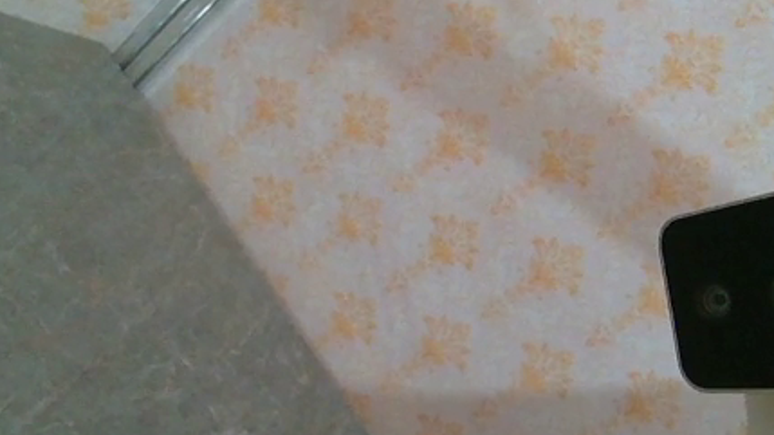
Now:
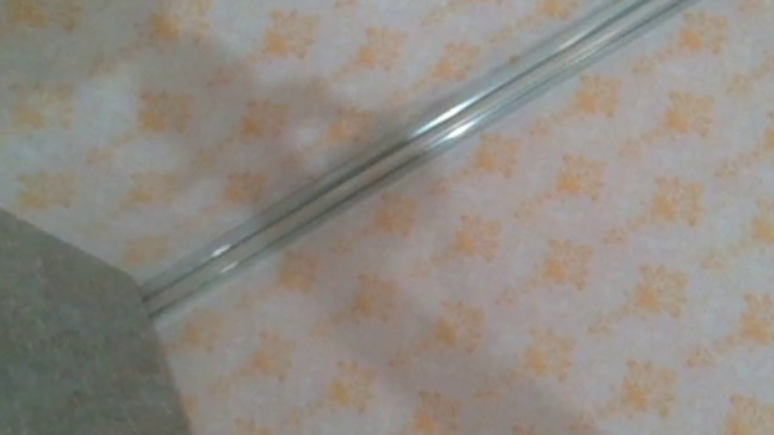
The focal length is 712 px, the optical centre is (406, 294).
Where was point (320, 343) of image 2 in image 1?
[322, 79]
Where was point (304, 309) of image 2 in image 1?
[296, 44]
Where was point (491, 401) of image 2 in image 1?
[518, 108]
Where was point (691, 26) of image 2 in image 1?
out of view
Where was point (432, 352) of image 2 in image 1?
[445, 66]
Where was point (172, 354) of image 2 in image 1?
[170, 122]
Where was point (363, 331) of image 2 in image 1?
[366, 56]
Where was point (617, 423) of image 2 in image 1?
[659, 107]
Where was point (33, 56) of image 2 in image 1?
out of view
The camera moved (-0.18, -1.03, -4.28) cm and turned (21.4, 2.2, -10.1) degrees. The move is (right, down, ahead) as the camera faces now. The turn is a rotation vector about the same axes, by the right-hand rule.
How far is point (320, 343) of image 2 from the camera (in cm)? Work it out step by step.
Match in image 1: (322, 79)
Lens distortion: small
With the camera's turn undone = (322, 79) rotated by (-21.4, -2.2, 10.1) degrees = (313, 336)
Shift in x = 313 − 320 = -7 px, too small to triangulate
Depth by eye ≈ 74.3 cm
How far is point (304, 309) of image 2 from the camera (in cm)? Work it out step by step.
Match in image 1: (296, 44)
Lens distortion: small
With the camera's turn undone = (296, 44) rotated by (-21.4, -2.2, 10.1) degrees = (296, 301)
Shift in x = 296 − 304 = -8 px, too small to triangulate
Depth by eye ≈ 75.9 cm
